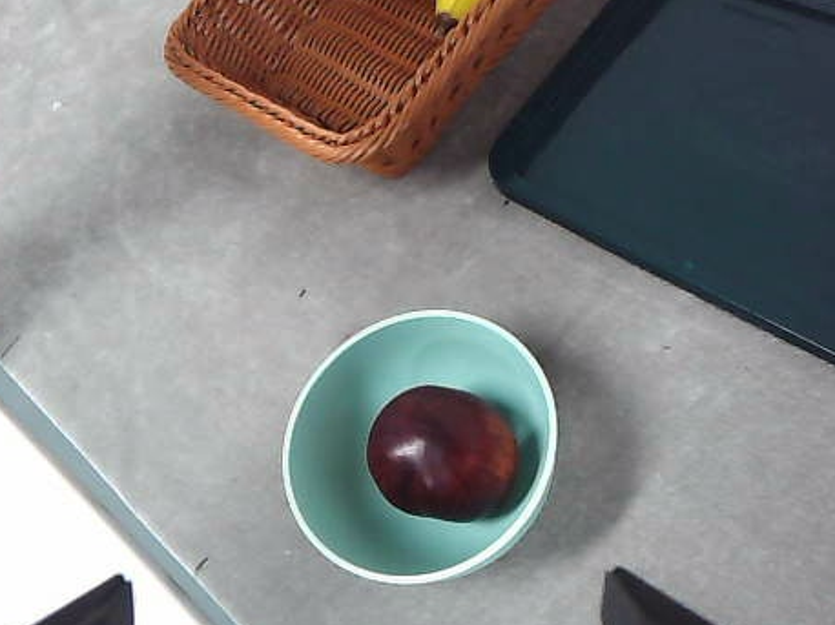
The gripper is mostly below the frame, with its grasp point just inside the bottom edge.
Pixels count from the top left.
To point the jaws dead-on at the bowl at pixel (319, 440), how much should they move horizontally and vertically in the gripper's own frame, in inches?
0.9 inches left / 3.1 inches down

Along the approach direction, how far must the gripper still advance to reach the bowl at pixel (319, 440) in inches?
9.2 inches

